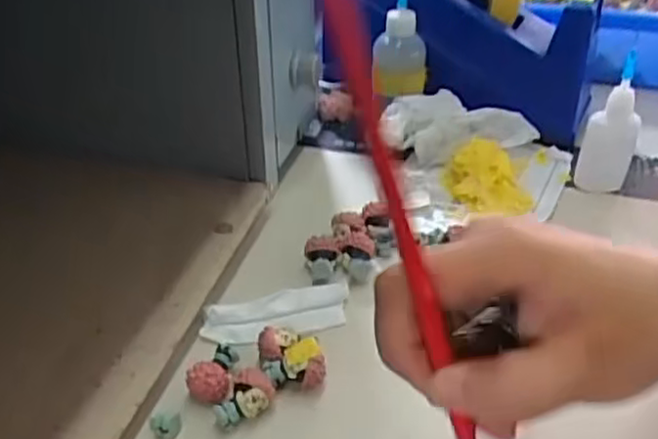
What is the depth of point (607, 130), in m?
0.427
